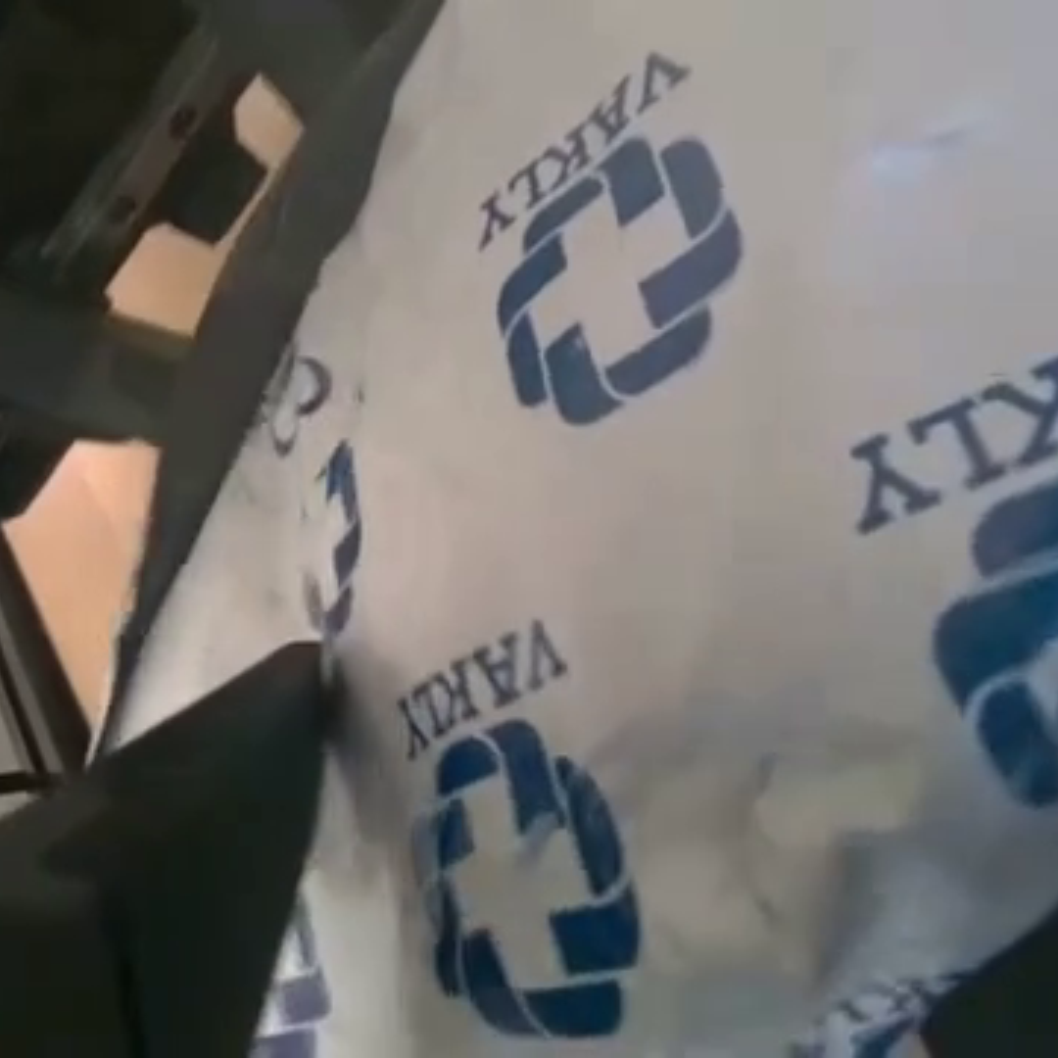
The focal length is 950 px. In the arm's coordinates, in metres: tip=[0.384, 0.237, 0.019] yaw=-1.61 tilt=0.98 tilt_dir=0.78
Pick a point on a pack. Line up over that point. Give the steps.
Pack: pixel (794, 442)
Spot straight below the gripper: (580, 686)
Offset right in the image ≈ 0.038 m
Offset up in the image ≈ 0.016 m
Image right, in the arm's axes = (cos(yaw), sin(yaw)) = (cos(-1.61), sin(-1.61)) = (-0.039, -0.999)
Image up, in the arm's axes = (-sin(yaw), cos(yaw)) = (0.999, -0.039)
Move = offset right × image right + offset up × image up = 0.038 × (-0.039, -0.999) + 0.016 × (0.999, -0.039) = (0.015, -0.039) m
New position = tip + move = (0.384, 0.237) + (0.015, -0.039) = (0.399, 0.198) m
Length of the move = √(0.015² + (-0.039)²) = 0.042 m
Lined up to begin with (within 0.02 m)? 0.042 ≥ 0.02, so no
